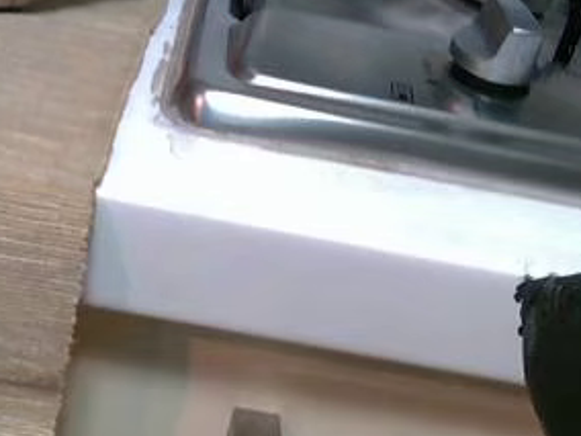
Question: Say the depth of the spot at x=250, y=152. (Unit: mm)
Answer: Close to 232 mm.

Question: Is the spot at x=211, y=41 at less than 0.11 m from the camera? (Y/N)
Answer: N

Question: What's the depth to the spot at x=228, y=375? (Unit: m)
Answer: Around 0.237 m.

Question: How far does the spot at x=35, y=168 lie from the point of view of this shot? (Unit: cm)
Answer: Around 19.8 cm.

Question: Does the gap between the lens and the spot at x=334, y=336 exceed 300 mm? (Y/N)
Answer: N

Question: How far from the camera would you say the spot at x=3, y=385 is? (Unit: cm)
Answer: Estimated at 19.7 cm.

